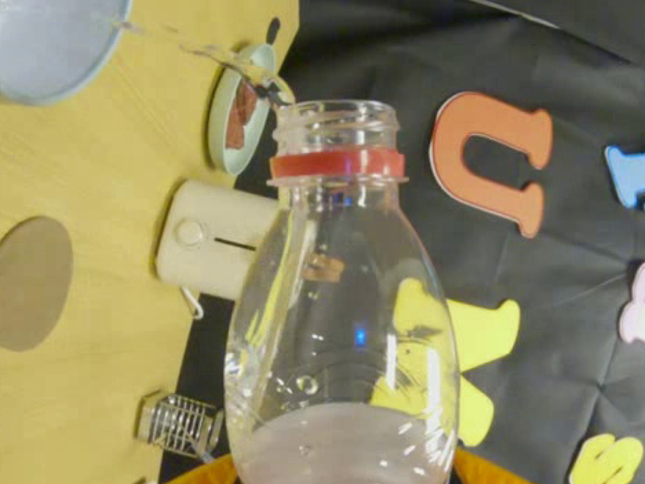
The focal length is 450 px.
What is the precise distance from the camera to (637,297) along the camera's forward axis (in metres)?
0.989

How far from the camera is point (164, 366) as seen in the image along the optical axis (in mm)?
570

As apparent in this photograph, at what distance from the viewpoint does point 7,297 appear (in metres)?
0.255

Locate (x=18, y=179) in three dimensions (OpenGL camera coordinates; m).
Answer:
(-0.199, 0.050, -0.245)

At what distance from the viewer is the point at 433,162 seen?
0.906 metres

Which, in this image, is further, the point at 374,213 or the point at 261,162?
the point at 261,162

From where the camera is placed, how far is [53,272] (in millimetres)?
305

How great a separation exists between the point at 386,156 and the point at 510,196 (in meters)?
0.929

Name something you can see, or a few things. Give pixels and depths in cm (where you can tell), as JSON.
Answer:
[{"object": "clear plastic bottle", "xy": [339, 364]}, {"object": "pale blue cup", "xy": [3, 14]}, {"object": "small plate", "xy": [240, 113], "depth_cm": 59.1}, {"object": "round brown coaster", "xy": [28, 283], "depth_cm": 27.6}]

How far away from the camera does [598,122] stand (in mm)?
1028

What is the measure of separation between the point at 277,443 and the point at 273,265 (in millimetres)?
47

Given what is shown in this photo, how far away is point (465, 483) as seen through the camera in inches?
4.04

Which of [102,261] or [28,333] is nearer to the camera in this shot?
[28,333]

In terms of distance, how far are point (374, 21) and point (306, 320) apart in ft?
3.457

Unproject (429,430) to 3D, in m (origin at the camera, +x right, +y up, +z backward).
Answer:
(0.024, -0.050, -0.093)

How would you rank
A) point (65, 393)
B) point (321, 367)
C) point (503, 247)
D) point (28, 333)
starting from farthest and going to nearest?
1. point (503, 247)
2. point (65, 393)
3. point (28, 333)
4. point (321, 367)

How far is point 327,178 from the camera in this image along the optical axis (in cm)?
9.8

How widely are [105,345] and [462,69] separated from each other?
96.6 centimetres
